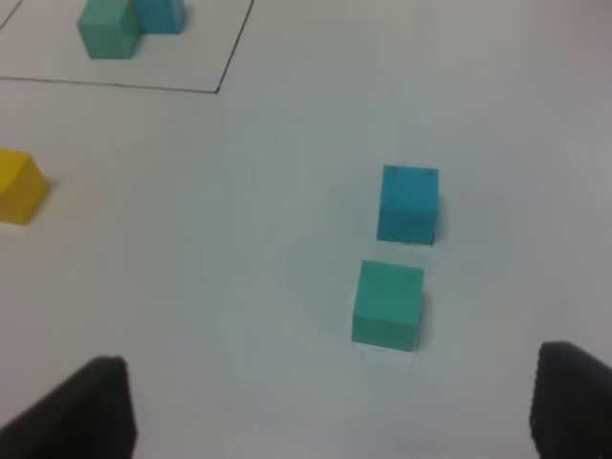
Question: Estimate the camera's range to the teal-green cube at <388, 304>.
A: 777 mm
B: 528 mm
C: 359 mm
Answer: C

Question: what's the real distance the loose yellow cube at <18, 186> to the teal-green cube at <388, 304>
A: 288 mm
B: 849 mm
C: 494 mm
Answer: A

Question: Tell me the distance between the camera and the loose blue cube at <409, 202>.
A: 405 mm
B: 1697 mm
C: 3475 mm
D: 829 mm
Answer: A

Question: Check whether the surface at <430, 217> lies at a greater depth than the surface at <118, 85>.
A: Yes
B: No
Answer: B

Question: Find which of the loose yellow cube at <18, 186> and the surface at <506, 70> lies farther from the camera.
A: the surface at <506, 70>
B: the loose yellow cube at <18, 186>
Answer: A

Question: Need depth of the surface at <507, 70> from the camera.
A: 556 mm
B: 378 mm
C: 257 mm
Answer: A

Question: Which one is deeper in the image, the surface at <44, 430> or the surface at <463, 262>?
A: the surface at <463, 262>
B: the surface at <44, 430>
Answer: A

